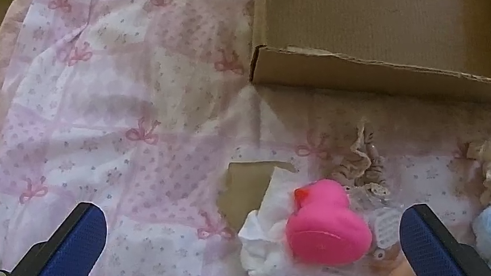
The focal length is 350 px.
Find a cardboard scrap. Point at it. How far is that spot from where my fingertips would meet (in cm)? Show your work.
Where the fingertips would meet: at (252, 193), depth: about 13.1 cm
Cardboard scrap: at (246, 191), depth: about 21.4 cm
Forward = object depth - fingertip depth = 21.4 - 13.1 = 8.3 cm
Right of the fingertips: about -0.4 cm
Down from the fingertips: about 2.1 cm
Straight-line distance = sqrt(forward^2 + right^2 + down^2) = sqrt(8.3^2 + (-0.4)^2 + 2.1^2) = 8.6 cm
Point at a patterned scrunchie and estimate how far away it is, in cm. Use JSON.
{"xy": [362, 159], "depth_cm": 22.9}
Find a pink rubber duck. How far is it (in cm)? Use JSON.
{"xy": [328, 225], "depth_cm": 16.7}
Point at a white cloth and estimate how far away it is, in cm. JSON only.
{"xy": [266, 250], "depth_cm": 18.2}
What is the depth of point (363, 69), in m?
0.194
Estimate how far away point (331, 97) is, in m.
0.266
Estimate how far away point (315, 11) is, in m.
0.289
